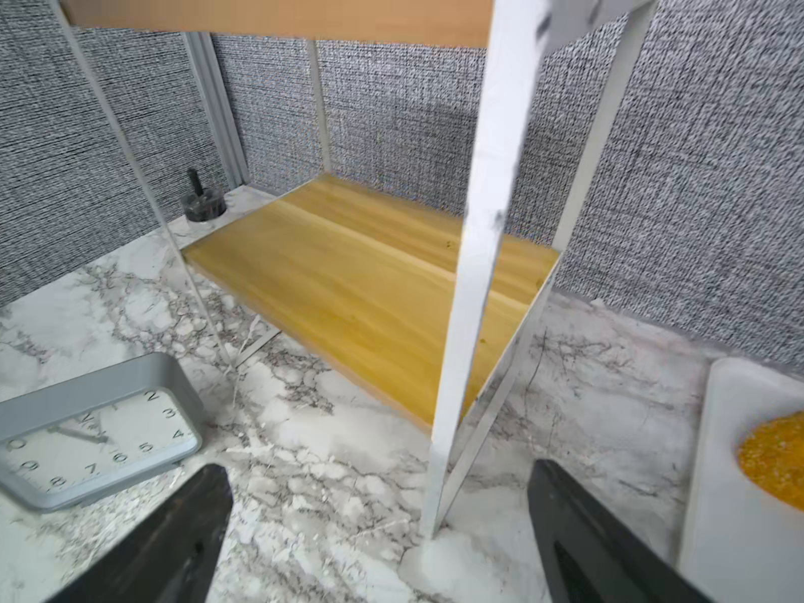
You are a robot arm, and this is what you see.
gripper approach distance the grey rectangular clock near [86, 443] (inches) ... 6
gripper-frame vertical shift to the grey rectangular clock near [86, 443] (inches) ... 6 down
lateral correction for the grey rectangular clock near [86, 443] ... left
